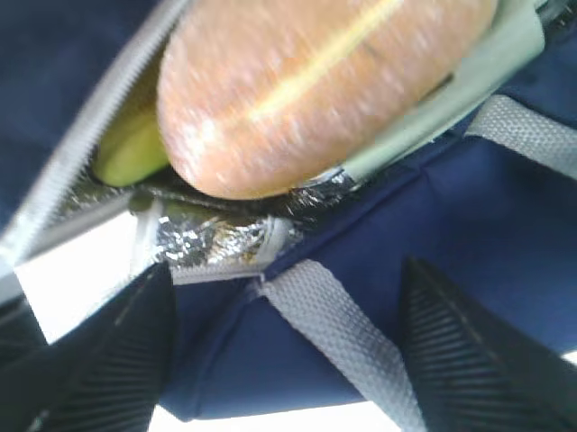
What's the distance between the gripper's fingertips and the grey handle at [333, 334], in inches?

0.7 inches

